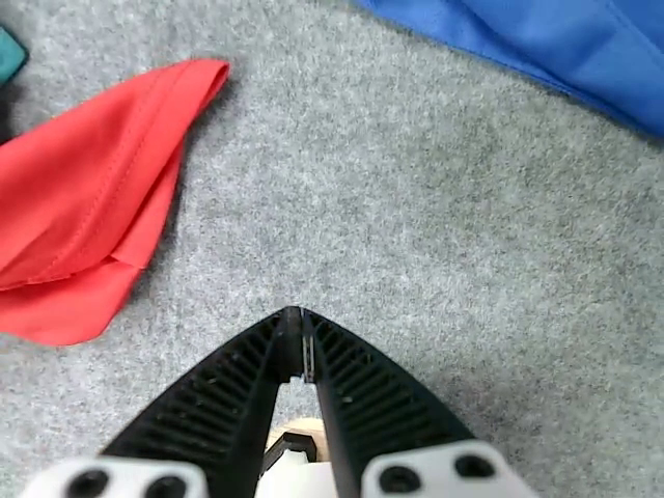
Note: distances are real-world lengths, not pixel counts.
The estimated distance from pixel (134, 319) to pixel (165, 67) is 0.11 m.
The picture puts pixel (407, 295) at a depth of 0.20 m.
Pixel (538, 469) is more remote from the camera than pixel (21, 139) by 0.07 m.
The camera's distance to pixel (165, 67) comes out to 0.17 m.
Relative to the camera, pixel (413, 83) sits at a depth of 0.18 m.
